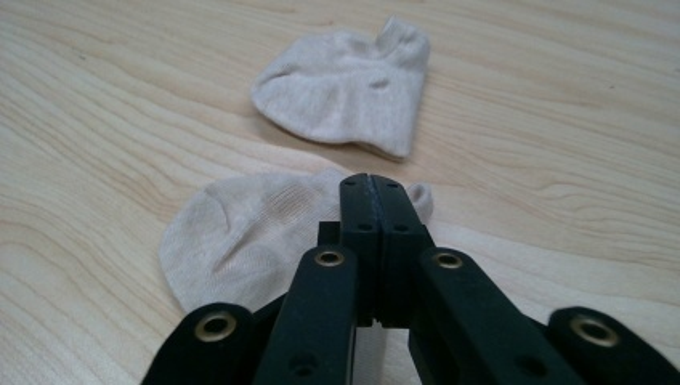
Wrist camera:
**Question:** Along the viewing direction, how far away is pixel (597,114)?
[1] 9.7 centimeters
[2] 40.5 centimeters
[3] 19.8 centimeters
**Answer:** 3

**Question:** Not the pixel distance, the real one: how far is pixel (279,358) from pixel (236,302)?
[1] 4.1 centimeters
[2] 13.5 centimeters
[3] 7.4 centimeters
**Answer:** 3

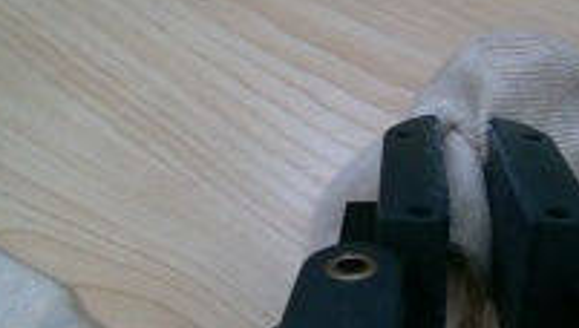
**Question:** Along the viewing direction, how far away is pixel (191,208)?
[1] 9.2 centimeters
[2] 4.5 centimeters
[3] 18.6 centimeters
[4] 2.2 centimeters
**Answer:** 3

**Question:** Not the pixel distance, the real one: how far is pixel (462,162) from pixel (12,306)?
[1] 12.5 centimeters
[2] 17.7 centimeters
**Answer:** 1

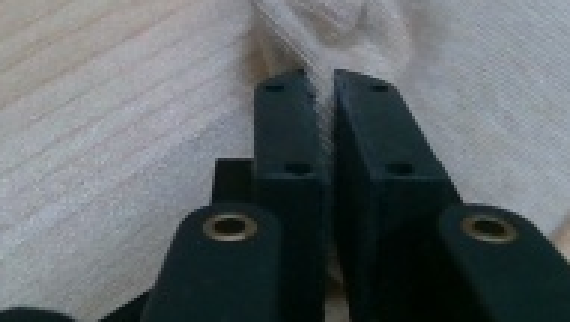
**Question:** Along the viewing direction, how far away is pixel (255,64)?
[1] 3.6 centimeters
[2] 7.8 centimeters
[3] 5.3 centimeters
[4] 11.5 centimeters
**Answer:** 4

**Question:** Not the pixel distance, the real one: how far is pixel (296,111) from pixel (520,156)?
[1] 1.4 centimeters
[2] 3.7 centimeters
[3] 2.3 centimeters
**Answer:** 2

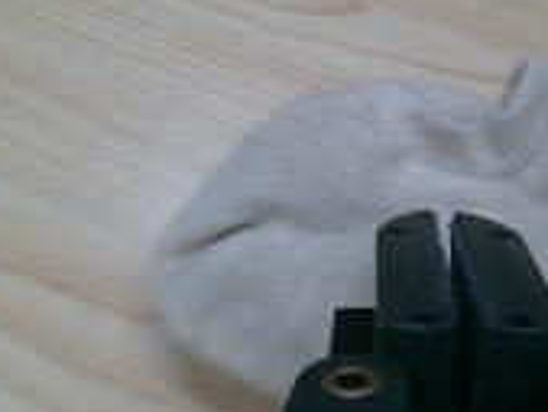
**Question:** Along the viewing direction, how far away is pixel (491,186)?
[1] 14.5 centimeters
[2] 31.9 centimeters
[3] 69.8 centimeters
[4] 6.6 centimeters
**Answer:** 1

**Question:** Not the pixel distance, the real one: how far is pixel (517,186) from pixel (17,377)?
[1] 11.1 centimeters
[2] 39.5 centimeters
[3] 20.9 centimeters
**Answer:** 1

